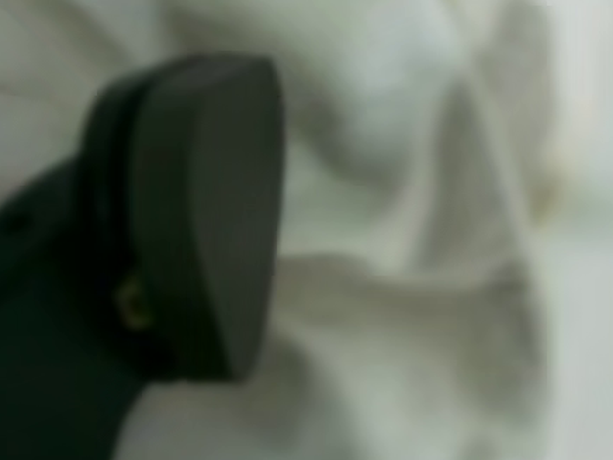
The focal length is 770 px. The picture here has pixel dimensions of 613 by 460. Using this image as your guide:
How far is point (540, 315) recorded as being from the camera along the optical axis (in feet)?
0.540

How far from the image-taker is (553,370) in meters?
0.169

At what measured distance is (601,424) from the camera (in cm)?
17.0

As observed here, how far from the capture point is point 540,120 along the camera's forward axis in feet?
0.506

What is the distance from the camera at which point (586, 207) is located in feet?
0.521

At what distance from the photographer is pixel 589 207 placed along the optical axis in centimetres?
15.9

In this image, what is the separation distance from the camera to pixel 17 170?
0.151 m
